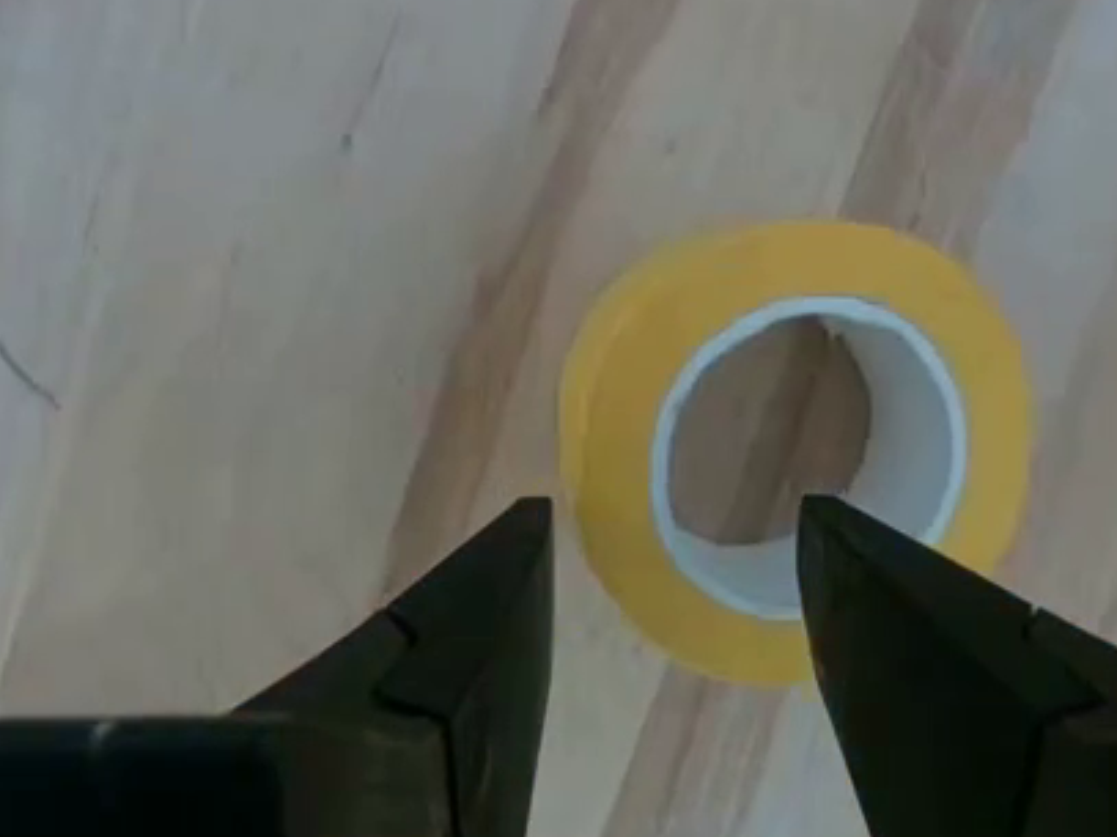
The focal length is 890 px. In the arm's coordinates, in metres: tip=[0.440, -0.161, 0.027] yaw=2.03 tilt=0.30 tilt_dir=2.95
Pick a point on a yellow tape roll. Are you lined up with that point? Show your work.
Yellow tape roll: at (706, 594)
Going straight down, the gripper lands at: (664, 520)
Gap right in the image ≈ 0.005 m
Gap up in the image ≈ -0.010 m
Image right, in the arm's axes = (cos(yaw), sin(yaw)) = (cos(2.03), sin(2.03)) = (-0.443, 0.896)
Image up, in the arm's axes = (-sin(yaw), cos(yaw)) = (-0.896, -0.443)
Move = gap right × image right + gap up × image up = 0.005 × (-0.443, 0.896) + (-0.010) × (-0.896, -0.443) = (0.007, 0.009) m
Target = tip + move = (0.440, -0.161) + (0.007, 0.009) = (0.447, -0.152) m
Length of the move = √(0.007² + 0.009²) = 0.011 m
Lined up (within 0.02 m)? 0.011 < 0.02, so yes
